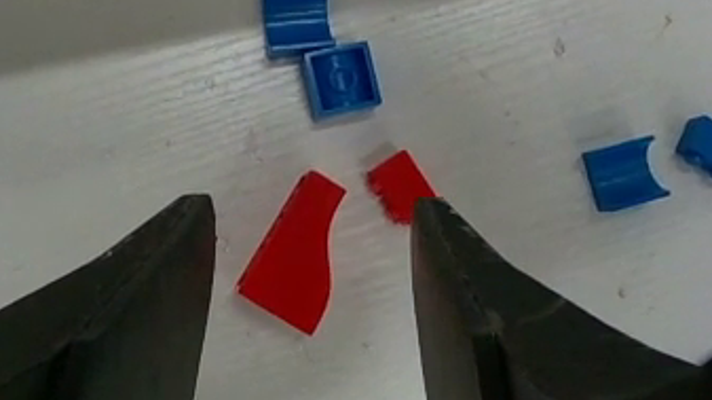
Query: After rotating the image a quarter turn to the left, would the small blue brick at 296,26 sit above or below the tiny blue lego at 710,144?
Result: Below
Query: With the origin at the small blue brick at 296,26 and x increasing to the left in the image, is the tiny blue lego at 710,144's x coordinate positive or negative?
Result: Negative
